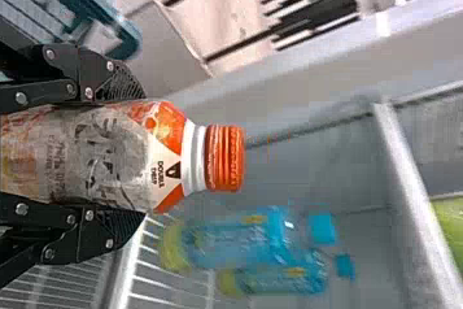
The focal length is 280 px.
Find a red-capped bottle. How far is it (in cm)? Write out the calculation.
Position in the image: (121, 155)
Endpoints: (122, 103), (122, 207)
Size in the image = 207 - 103 = 104 px
Real size ≈ 5.5 cm
Distance from the camera = focal length × real size / size in the image = 280 × 5.5 / 104 = 14.8 cm
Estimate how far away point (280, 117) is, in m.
0.323
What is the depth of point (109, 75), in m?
0.158
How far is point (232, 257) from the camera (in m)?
0.303
